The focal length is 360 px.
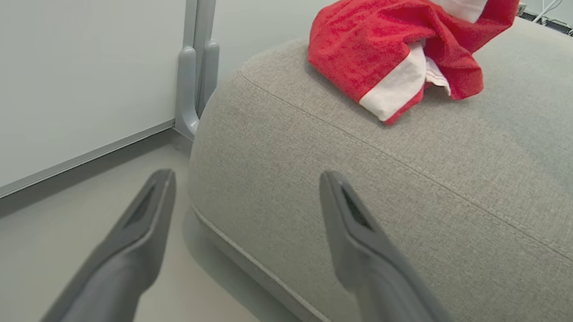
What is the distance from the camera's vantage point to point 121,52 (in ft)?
1.850

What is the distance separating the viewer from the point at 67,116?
533 millimetres

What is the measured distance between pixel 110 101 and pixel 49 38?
154 mm

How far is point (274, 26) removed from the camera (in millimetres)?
899

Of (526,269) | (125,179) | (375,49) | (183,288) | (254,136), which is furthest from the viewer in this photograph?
(125,179)

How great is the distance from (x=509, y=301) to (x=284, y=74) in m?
0.308

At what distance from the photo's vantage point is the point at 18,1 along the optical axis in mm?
397

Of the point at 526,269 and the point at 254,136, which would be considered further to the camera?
the point at 254,136

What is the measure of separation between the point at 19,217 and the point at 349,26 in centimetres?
58.5

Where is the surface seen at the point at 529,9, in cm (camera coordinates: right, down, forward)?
(211.0, -132.8, 333.6)

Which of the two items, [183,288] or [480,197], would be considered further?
[183,288]

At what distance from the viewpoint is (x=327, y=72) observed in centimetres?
39.7

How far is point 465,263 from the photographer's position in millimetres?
327

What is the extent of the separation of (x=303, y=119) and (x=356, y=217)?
0.991 ft

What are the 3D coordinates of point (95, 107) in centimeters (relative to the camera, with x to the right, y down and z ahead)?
(-32.2, -9.3, 57.4)

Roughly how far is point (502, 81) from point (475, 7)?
16.0 centimetres

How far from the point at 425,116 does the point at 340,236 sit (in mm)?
332

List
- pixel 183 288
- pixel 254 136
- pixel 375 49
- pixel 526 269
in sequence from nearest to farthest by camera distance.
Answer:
1. pixel 526 269
2. pixel 375 49
3. pixel 254 136
4. pixel 183 288

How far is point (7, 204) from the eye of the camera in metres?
0.557

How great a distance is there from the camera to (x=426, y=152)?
357 mm

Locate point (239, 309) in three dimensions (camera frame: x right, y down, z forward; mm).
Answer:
(-70, 224, 537)

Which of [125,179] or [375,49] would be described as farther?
[125,179]

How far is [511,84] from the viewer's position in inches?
19.30
